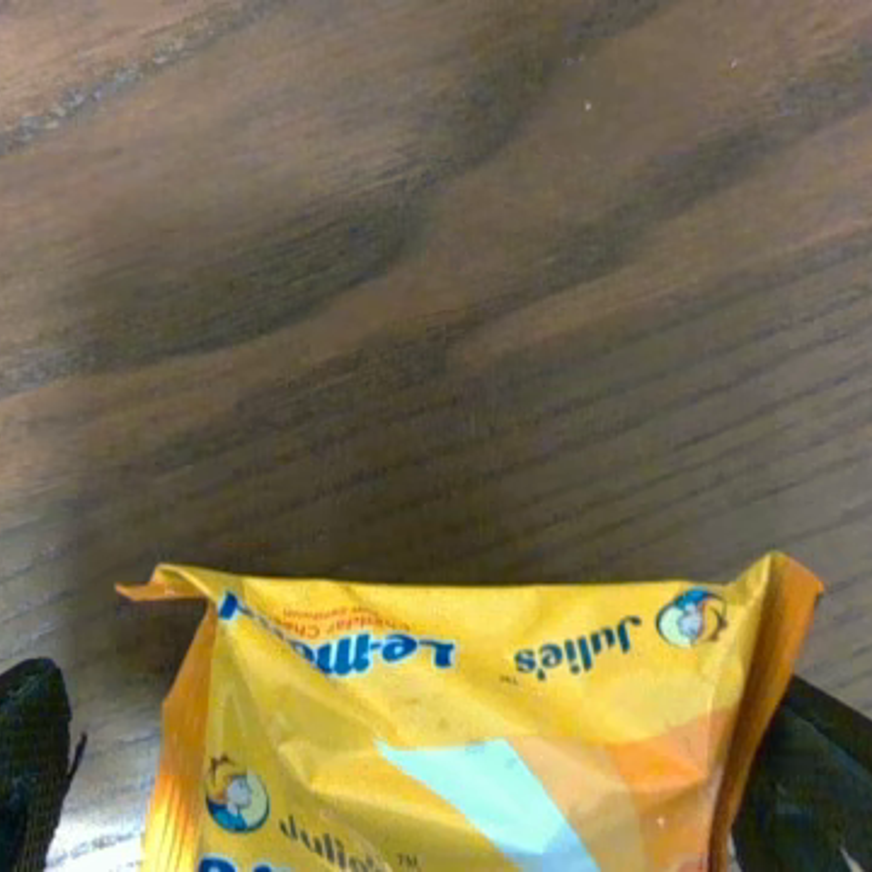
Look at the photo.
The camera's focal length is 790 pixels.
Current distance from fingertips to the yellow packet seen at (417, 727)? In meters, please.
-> 0.017 m
